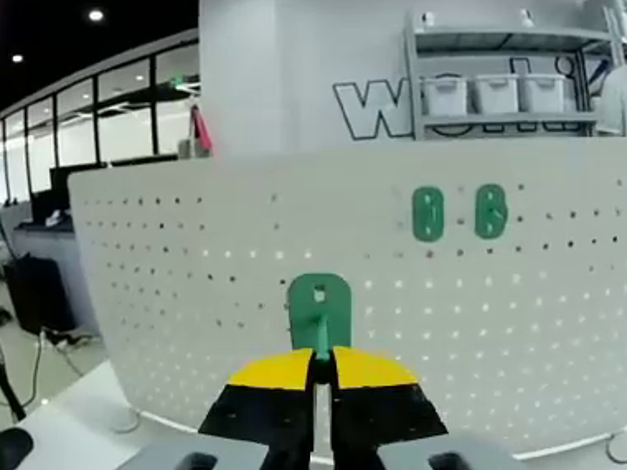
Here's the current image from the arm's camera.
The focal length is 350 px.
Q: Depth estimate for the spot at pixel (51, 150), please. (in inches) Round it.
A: I'd say 160 inches.
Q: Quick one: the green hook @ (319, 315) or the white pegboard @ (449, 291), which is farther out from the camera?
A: The more distant is the white pegboard.
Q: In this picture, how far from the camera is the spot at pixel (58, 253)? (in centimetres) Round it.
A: Maybe 195 centimetres.
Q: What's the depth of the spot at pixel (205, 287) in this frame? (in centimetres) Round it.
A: Around 34 centimetres.
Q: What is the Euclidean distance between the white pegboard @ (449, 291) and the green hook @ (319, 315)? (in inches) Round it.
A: About 7 inches, straight-line.
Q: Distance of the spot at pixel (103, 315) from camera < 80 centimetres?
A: yes
